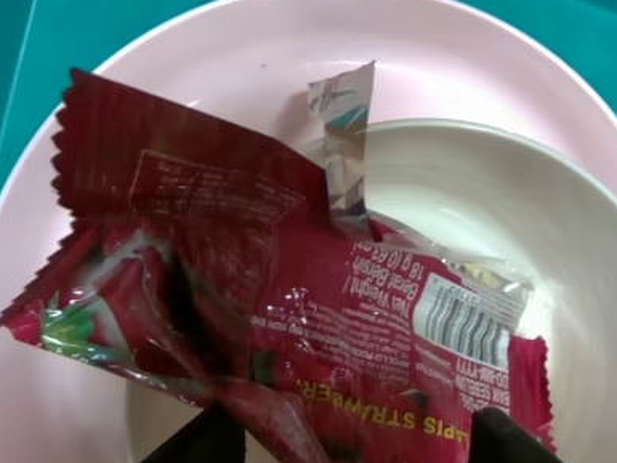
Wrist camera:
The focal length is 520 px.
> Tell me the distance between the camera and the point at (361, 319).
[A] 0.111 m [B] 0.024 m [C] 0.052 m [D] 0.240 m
A
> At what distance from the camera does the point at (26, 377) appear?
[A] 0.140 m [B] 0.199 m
A
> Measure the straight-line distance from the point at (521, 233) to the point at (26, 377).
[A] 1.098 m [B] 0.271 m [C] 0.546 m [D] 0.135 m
D
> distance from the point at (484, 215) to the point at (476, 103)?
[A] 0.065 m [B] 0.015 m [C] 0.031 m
C
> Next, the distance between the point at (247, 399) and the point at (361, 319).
0.031 m
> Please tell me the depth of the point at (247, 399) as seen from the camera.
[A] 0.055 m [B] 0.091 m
B
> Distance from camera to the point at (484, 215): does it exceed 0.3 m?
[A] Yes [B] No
B
